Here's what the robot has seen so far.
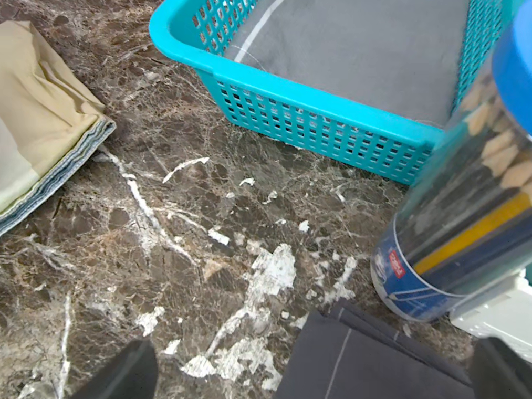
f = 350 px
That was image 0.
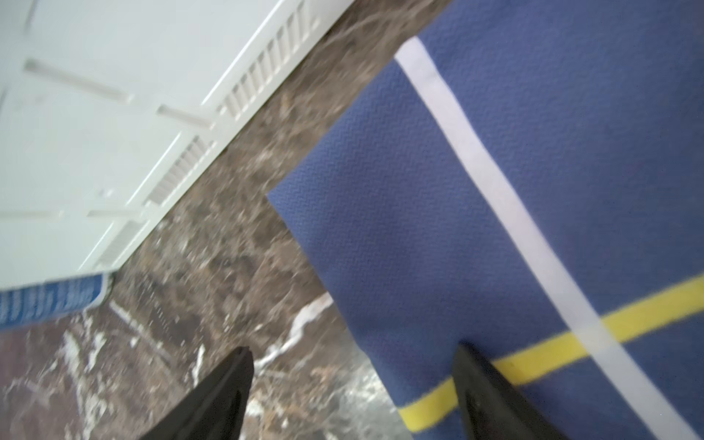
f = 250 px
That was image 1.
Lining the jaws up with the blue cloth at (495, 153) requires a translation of 0.053m right and 0.068m up.
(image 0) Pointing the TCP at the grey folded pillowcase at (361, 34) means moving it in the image up.
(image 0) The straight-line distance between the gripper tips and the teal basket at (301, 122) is 0.194m.
